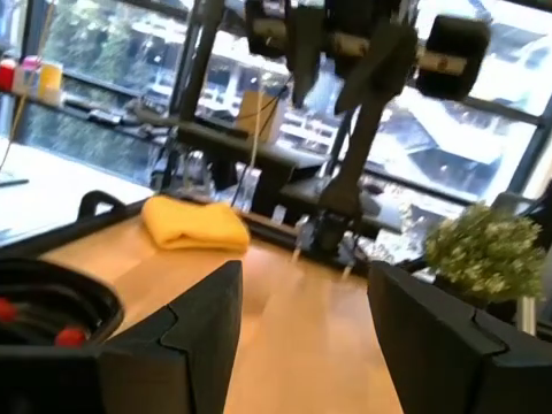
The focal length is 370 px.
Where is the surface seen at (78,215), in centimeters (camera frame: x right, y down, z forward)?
(-34.6, 1.5, 63.7)

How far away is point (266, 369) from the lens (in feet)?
1.282

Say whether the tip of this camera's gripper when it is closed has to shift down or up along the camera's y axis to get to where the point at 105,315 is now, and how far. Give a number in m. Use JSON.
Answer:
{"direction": "down", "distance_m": 0.078}

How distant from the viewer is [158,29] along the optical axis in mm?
3177

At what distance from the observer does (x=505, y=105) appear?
312.7 cm

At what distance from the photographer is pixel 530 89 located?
3070 millimetres

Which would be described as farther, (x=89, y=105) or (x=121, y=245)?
(x=89, y=105)

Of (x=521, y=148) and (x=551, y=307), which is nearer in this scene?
(x=551, y=307)

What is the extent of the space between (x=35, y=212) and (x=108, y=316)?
262.9 centimetres

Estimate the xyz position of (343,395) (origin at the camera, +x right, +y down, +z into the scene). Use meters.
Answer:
(0.071, 0.199, 0.393)

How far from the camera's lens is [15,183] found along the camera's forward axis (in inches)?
112.20

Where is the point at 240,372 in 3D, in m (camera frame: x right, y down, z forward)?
(-0.036, 0.167, 0.373)

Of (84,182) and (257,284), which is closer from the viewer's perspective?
(257,284)

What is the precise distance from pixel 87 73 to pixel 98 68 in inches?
4.09

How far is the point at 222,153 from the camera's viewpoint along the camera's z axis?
3.906 feet

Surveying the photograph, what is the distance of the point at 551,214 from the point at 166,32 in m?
3.283

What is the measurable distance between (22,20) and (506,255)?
398.9 cm

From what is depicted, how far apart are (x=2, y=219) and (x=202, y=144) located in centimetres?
181.9

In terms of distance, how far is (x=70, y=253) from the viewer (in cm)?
48.5

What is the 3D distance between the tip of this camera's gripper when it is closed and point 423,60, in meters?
0.248

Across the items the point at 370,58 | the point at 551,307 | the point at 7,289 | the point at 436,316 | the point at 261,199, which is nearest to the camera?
the point at 436,316

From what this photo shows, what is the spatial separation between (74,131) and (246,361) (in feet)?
11.012

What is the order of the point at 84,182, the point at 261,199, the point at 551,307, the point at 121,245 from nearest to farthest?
the point at 121,245, the point at 261,199, the point at 551,307, the point at 84,182

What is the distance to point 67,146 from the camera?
3.190m

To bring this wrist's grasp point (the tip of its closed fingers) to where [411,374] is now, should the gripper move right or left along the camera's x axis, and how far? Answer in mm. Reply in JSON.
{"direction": "right", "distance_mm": 20}

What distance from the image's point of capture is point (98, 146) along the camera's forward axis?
3.182 meters

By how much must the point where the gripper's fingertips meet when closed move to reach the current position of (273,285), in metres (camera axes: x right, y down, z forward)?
(-0.012, 0.106, 0.485)
